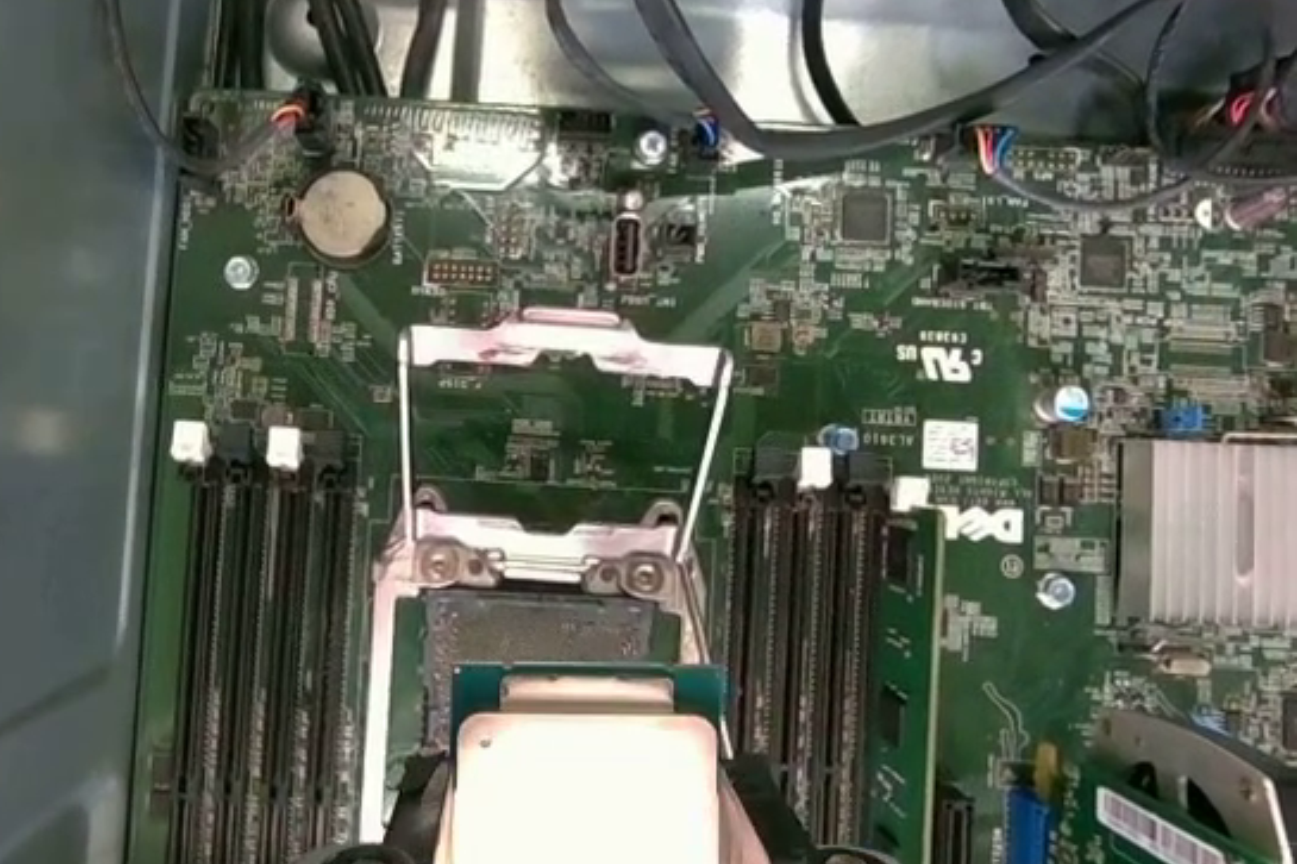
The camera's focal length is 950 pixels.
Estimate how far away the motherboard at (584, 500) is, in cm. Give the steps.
Physical size ≈ 25.4 cm
Edges: (154, 493), (1280, 512)
Size in pixels = √((1280 − 154)² + (512 − 493)²) = 1126 px
Depth = focal length × physical size / size in pixels = 950 × 25.4 / 1126 = 21.4 cm
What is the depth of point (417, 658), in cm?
21.4
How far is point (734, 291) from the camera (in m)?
0.22
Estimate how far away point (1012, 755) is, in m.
0.22
